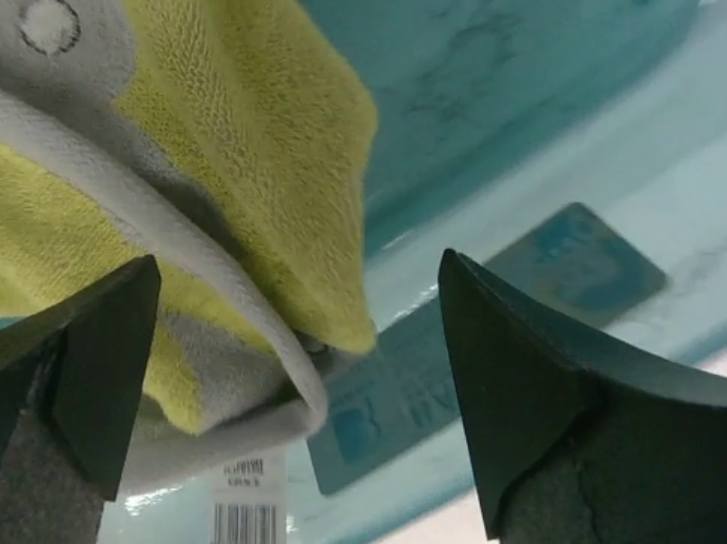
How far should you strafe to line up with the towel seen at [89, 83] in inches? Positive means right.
-2.2
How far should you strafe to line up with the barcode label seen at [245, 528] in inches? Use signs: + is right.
-0.9
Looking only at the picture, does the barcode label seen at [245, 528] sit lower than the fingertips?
yes
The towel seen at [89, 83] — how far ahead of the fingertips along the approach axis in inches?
1.8
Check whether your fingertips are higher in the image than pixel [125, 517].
yes
